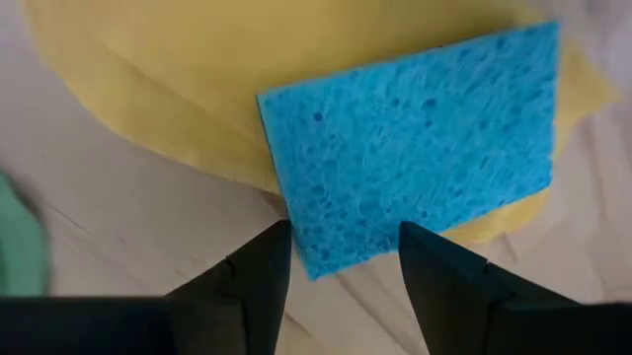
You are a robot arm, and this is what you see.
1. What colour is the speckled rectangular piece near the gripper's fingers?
Bright blue.
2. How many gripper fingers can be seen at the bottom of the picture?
Two.
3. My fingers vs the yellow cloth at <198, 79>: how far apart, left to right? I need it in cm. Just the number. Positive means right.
-4.6
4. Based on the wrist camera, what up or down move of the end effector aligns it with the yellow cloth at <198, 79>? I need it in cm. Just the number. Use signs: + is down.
-5.0
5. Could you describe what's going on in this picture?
Two dark gripper fingers reach in from the bottom edge towards a flat rectangular piece with a speckled, sponge-like surface. It lies partly over a larger piece of soft-looking material on a pale surface with line markings. Part of another item shows at the left edge, and much of the background is out of focus.
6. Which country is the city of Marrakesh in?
Marrakesh is in Morocco.
